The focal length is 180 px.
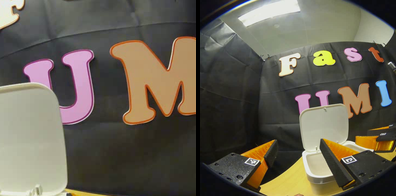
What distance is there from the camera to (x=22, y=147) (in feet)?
0.795

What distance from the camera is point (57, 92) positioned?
29.14 inches

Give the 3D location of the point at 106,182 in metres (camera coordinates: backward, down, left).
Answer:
(-0.680, 0.379, -0.058)

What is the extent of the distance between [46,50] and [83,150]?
20.32 inches

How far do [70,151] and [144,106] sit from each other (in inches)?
14.45

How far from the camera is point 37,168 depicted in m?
0.246

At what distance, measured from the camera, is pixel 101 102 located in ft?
2.287

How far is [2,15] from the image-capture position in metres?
0.872

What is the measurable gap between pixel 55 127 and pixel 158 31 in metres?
0.608

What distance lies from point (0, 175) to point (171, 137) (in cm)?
58.4

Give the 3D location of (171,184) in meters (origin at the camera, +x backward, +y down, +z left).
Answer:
(-0.610, 0.343, -0.331)

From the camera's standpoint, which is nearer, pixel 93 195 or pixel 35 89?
pixel 35 89

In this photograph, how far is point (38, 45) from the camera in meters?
0.776

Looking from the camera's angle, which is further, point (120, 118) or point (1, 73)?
point (1, 73)

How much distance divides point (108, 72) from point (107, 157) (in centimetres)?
36.8

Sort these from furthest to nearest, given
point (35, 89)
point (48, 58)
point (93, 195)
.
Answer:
1. point (48, 58)
2. point (93, 195)
3. point (35, 89)

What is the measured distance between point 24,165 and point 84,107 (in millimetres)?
475

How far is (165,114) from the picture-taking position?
63.5 centimetres

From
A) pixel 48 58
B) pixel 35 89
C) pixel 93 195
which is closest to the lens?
pixel 35 89

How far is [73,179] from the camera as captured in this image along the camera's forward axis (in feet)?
2.327

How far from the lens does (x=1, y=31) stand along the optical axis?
85.3 cm

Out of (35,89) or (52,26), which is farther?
(52,26)

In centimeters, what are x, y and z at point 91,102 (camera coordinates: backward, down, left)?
(-70.4, 1.8, 2.5)
